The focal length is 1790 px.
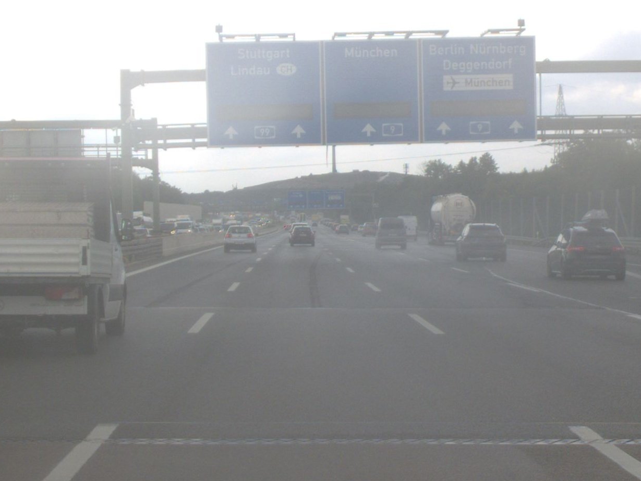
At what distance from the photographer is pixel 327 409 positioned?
1419cm

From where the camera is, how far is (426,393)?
15.6 meters

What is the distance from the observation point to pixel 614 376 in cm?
1745

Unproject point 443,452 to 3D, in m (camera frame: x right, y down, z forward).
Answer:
(0.80, 1.37, 11.62)

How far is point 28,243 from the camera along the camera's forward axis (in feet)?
58.3

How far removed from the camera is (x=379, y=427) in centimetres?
1313

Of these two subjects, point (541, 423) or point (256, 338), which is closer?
point (541, 423)

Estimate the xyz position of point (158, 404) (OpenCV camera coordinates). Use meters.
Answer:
(-1.32, 1.33, 14.61)

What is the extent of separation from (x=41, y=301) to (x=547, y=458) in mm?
8060

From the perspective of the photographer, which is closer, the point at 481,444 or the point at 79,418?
the point at 481,444

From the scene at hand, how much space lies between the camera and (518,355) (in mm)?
20002

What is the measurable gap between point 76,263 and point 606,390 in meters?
5.42

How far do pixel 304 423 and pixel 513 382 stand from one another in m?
4.08

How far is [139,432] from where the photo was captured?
12693 mm

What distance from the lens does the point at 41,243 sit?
1780 cm

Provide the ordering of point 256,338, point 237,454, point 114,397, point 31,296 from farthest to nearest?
1. point 256,338
2. point 31,296
3. point 114,397
4. point 237,454

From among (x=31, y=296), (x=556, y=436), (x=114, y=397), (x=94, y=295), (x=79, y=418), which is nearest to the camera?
(x=556, y=436)

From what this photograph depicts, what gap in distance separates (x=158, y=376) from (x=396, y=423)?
4.57 m

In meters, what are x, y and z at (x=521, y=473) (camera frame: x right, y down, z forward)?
(1.22, 1.40, 10.82)

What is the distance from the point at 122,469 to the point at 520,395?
5.46 meters

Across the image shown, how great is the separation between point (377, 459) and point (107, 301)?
9.93 metres

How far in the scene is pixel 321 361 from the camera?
750 inches

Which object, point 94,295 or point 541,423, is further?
point 94,295
